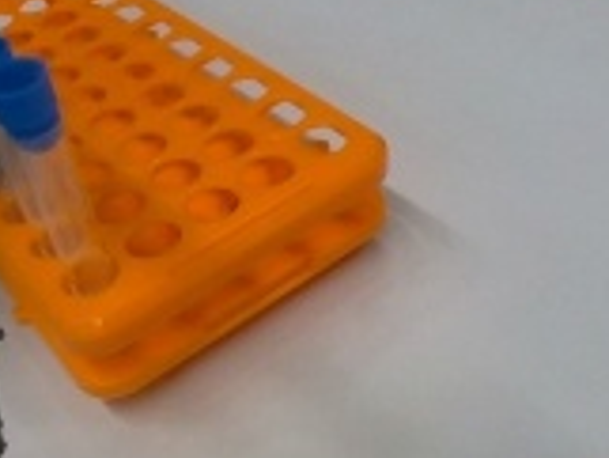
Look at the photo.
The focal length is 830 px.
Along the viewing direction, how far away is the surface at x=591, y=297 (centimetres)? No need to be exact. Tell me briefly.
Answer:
The surface at x=591, y=297 is at a depth of 28 centimetres.
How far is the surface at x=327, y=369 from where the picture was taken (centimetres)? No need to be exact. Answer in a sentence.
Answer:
The distance from the camera to the surface at x=327, y=369 is 27 centimetres.
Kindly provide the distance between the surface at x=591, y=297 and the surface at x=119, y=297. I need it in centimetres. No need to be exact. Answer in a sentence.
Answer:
The actual distance between the surface at x=591, y=297 and the surface at x=119, y=297 is close to 16 centimetres.
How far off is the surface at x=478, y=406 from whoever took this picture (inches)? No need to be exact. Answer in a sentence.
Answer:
The camera is separated from the surface at x=478, y=406 by 10 inches.
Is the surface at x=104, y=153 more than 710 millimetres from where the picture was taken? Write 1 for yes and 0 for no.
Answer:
0
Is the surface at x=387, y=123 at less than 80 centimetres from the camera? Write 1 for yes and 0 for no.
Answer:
1
